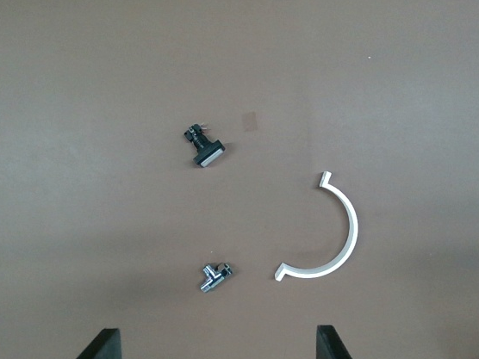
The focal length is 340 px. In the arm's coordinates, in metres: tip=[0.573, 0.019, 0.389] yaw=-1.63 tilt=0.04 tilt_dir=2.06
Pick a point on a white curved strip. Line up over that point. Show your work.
White curved strip: at (285, 269)
Going straight down, the gripper lands at: (243, 220)
Offset right in the picture ~ 0.067 m
Offset up in the picture ~ -0.081 m
Picture right, in the arm's axes = (cos(yaw), sin(yaw)) = (cos(-1.63), sin(-1.63)) = (-0.059, -0.998)
Picture up, in the arm's axes = (-sin(yaw), cos(yaw)) = (0.998, -0.059)
Move = offset right * picture right + offset up * picture up = 0.067 * (-0.059, -0.998) + (-0.081) * (0.998, -0.059) = (-0.085, -0.062) m
Target = tip + move = (0.573, 0.019) + (-0.085, -0.062) = (0.488, -0.043) m
Distance to move = sqrt((-0.085)**2 + (-0.062)**2) = 0.105 m
Lined up before moving (within 0.02 m)? 0.105 >= 0.02, so no
